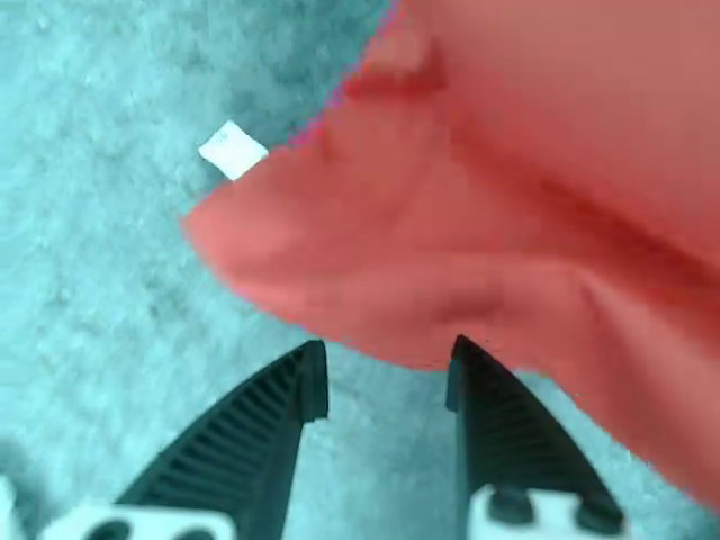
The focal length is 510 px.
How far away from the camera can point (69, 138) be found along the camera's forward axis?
0.570 ft

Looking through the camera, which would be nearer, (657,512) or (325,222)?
(325,222)

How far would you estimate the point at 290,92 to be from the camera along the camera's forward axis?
0.168 m

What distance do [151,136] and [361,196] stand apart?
7.4 centimetres

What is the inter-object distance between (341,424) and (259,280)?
0.071 metres

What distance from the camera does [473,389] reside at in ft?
0.353

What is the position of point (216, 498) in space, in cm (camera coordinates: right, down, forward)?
(-2.3, 3.6, 8.1)

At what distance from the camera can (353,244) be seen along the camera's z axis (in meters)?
0.171

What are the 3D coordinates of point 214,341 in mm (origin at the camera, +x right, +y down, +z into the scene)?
(-56, 27, 197)

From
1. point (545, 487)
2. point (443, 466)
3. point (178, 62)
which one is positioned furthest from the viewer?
point (443, 466)

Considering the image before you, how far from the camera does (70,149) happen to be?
0.175 metres

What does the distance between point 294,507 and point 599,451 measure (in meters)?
0.131

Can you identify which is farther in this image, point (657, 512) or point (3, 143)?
point (657, 512)

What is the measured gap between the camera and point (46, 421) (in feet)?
0.684

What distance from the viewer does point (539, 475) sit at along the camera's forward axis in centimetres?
8.2

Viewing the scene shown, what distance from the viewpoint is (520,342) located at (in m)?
0.177

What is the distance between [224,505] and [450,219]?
0.116 meters

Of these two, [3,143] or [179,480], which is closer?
[179,480]

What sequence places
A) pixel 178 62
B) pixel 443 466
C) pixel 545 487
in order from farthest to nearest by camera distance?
pixel 443 466, pixel 178 62, pixel 545 487

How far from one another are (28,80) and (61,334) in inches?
3.62

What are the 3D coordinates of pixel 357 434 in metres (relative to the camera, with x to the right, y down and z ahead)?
(-0.001, 0.067, 0.210)

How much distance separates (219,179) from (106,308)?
6.7 cm

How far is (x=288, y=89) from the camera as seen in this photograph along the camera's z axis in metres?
0.168
